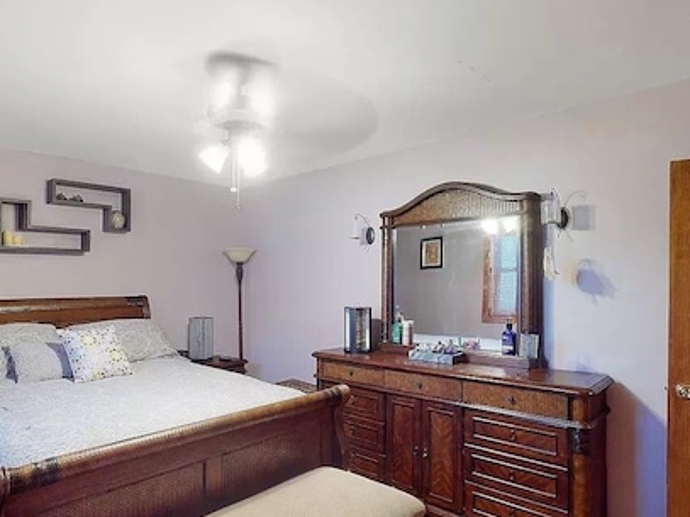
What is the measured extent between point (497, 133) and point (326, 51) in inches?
57.2

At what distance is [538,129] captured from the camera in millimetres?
2907

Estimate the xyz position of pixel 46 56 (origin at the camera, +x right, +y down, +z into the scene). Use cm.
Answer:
(-131, -88, 196)

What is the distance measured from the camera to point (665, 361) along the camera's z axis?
8.09 feet

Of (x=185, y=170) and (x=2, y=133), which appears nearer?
(x=2, y=133)

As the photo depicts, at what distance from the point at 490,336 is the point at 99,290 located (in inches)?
117

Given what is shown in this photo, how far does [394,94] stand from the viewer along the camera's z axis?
2.54 meters

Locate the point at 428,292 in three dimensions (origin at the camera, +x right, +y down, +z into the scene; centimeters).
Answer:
(56, 24, 329)

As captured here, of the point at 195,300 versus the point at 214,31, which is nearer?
the point at 214,31

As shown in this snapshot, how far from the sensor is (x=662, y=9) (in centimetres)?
187

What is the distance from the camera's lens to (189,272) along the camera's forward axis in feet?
13.8

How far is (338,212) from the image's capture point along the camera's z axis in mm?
3869

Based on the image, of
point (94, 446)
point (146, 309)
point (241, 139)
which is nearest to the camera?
point (94, 446)

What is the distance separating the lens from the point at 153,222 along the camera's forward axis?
399cm

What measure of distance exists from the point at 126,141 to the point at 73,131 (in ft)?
1.14

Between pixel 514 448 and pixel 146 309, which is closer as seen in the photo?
pixel 514 448

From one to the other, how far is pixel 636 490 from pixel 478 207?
5.73 ft

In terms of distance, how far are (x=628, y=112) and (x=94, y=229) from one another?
3680 millimetres

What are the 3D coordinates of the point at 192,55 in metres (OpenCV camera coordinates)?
(-0.67, -0.89, 2.01)

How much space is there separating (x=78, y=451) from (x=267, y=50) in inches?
67.4

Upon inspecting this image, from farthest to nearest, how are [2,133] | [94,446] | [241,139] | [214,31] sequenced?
[2,133]
[241,139]
[214,31]
[94,446]

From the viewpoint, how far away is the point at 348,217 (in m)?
3.80

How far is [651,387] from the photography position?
2.50 meters
